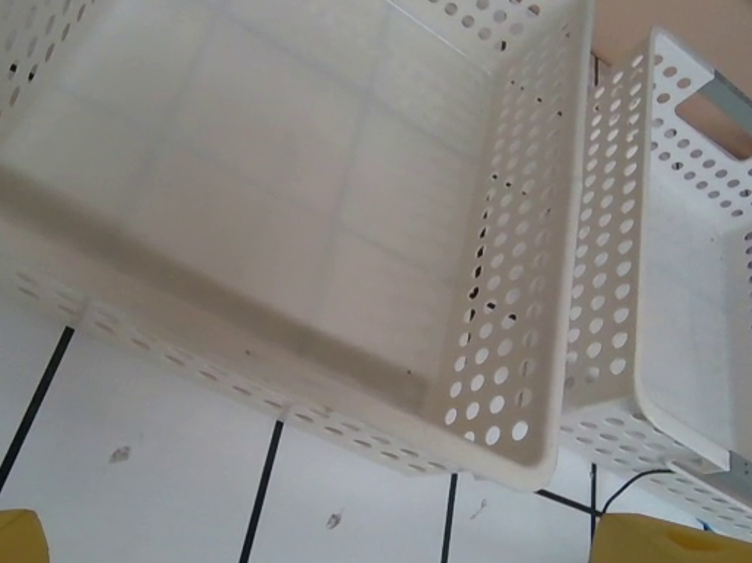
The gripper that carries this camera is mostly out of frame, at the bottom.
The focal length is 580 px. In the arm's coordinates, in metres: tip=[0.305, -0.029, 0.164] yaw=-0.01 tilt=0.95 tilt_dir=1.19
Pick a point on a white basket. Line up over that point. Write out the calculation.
White basket: pixel (518, 268)
Going straight down, the gripper lands at: (134, 556)
Offset right in the picture ≈ 0.165 m
Offset up in the picture ≈ 0.137 m
Picture right, in the arm's axes = (cos(yaw), sin(yaw)) = (cos(-0.01), sin(-0.01)) = (1.000, -0.010)
Picture up, in the arm's axes = (-sin(yaw), cos(yaw)) = (0.010, 1.000)
Move = offset right × picture right + offset up × picture up = 0.165 × (1.000, -0.010) + 0.137 × (0.010, 1.000) = (0.166, 0.135) m
New position = tip + move = (0.305, -0.029) + (0.166, 0.135) = (0.471, 0.106) m
Length of the move = √(0.166² + 0.135²) = 0.214 m
Lined up before the move (within 0.02 m)? 0.214 ≥ 0.02, so no
